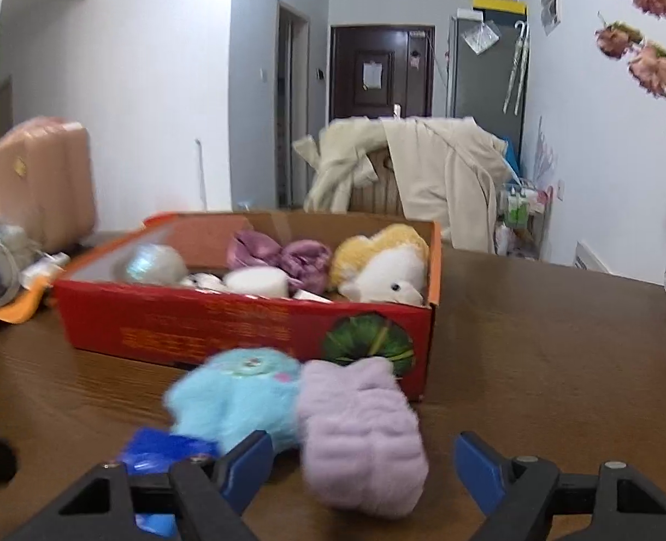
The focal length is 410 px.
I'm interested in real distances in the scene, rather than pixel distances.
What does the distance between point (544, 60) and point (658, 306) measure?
2103 mm

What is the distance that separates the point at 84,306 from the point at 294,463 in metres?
0.222

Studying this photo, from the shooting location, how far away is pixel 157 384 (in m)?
0.278

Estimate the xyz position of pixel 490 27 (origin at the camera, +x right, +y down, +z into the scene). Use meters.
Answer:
(1.035, -1.786, 2.352)

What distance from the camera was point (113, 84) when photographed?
2.747 m

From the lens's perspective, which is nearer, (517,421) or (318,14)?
(517,421)

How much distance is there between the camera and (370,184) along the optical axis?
1090 mm

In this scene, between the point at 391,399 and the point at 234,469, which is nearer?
the point at 234,469

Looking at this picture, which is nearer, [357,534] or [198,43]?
[357,534]

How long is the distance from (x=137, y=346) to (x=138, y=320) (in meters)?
0.028

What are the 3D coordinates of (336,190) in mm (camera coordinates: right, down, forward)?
(7, -216, 1087)

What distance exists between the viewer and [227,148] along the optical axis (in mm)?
2738

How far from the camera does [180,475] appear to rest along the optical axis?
8.0 cm

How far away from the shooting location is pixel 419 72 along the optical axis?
162.94 inches

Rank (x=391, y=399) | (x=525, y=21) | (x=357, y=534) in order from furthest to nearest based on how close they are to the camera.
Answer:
(x=525, y=21) → (x=391, y=399) → (x=357, y=534)

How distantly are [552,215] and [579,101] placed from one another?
22.96 inches

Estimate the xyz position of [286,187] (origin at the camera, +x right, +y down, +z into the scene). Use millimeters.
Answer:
(-462, -829, 3967)

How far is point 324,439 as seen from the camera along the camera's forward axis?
163 mm

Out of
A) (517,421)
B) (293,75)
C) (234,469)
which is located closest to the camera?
(234,469)

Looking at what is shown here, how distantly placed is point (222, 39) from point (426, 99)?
2536 millimetres

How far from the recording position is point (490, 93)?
8.379ft

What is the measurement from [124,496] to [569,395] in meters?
0.292

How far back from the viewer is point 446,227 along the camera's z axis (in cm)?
100.9
